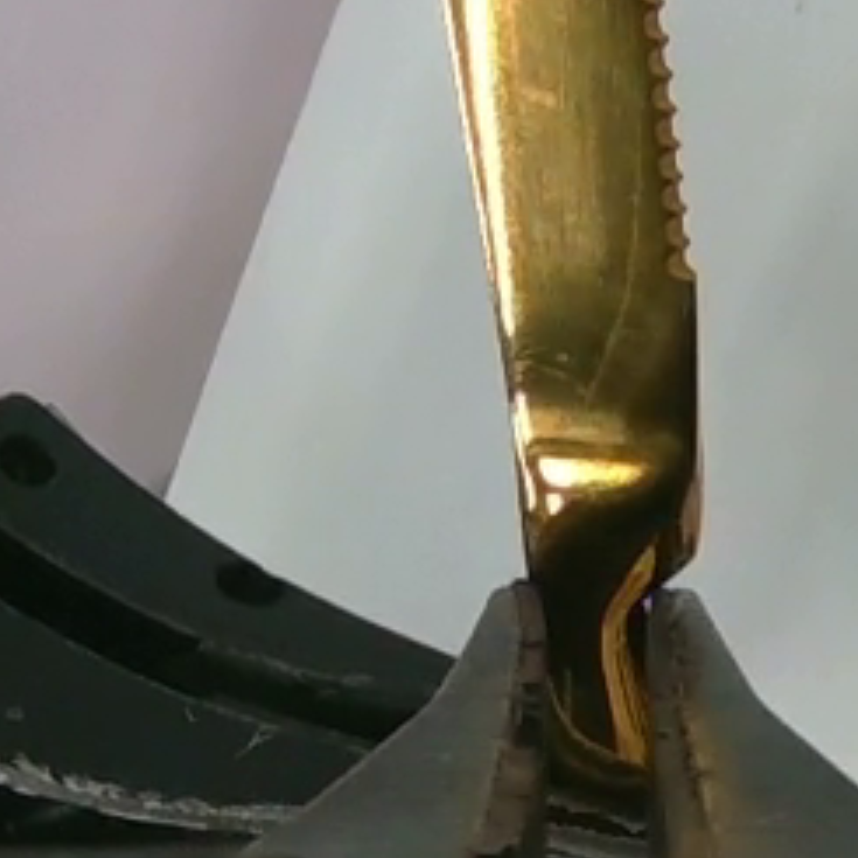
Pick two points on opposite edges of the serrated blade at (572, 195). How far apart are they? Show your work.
Real size: about 1.7 cm
Endpoints: (477, 209), (678, 181)
Size in pixels = sqrt((678 - 477)^2 + (209 - 181)^2) = 203 px
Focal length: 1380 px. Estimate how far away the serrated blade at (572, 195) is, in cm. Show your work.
Distance = focal length * real size / size in pixels = 1380 * 1.7 / 203 = 11.6 cm
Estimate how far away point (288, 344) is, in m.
0.60
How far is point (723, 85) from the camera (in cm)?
44.3
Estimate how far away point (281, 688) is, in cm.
16.9
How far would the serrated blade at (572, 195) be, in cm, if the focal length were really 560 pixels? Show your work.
Distance = focal length * real size / size in pixels = 560 * 1.7 / 203 = 4.7 cm
